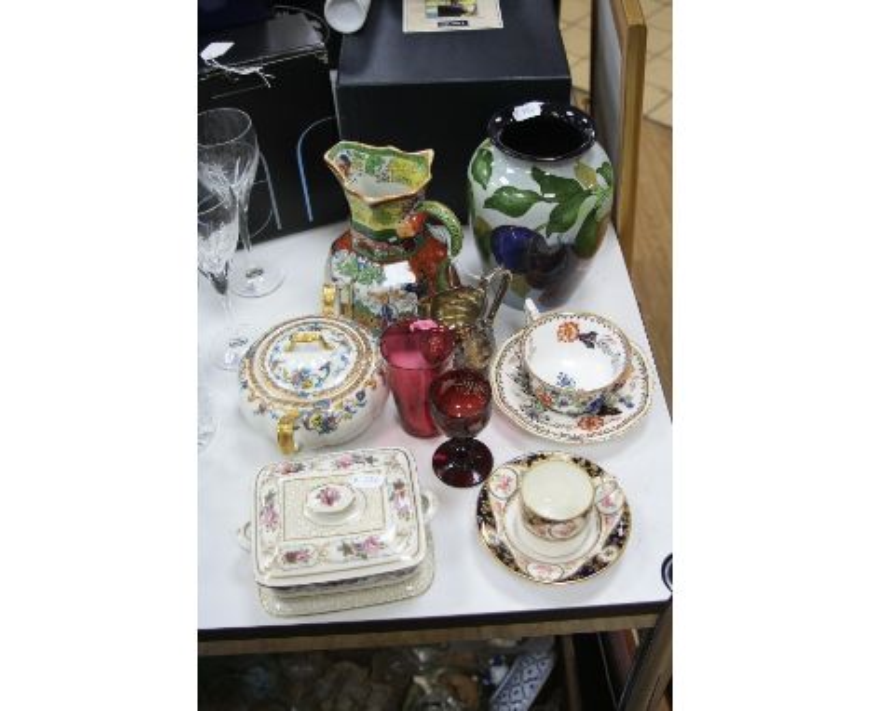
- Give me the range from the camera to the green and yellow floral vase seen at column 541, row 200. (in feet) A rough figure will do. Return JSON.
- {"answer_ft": 5}
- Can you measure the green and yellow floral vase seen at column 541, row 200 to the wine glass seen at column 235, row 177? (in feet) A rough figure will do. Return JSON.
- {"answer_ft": 1}
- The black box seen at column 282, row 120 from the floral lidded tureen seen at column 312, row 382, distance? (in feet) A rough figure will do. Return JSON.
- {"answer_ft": 1}
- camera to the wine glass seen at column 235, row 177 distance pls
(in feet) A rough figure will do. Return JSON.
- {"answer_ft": 5}
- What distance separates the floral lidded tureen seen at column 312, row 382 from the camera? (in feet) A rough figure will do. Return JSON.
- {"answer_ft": 5}
